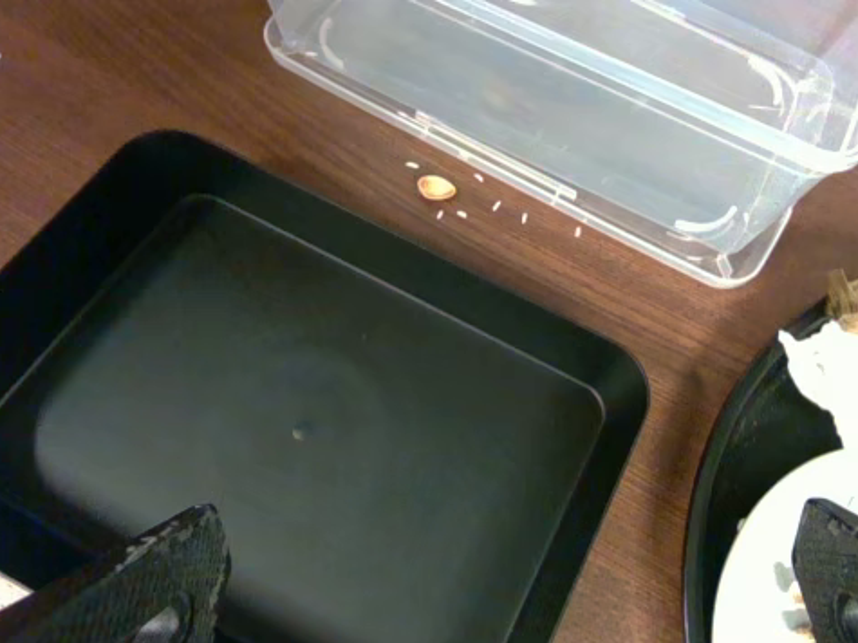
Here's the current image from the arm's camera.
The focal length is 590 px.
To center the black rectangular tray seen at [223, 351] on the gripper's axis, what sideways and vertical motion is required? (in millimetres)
Left 141 mm / down 62 mm
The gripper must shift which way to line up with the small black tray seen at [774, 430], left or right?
Right
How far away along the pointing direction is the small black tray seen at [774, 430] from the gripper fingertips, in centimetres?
16.8 cm
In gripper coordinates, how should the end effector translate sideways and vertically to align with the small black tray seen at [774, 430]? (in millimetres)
Right 128 mm / down 102 mm
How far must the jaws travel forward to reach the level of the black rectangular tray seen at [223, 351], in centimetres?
17.6 cm
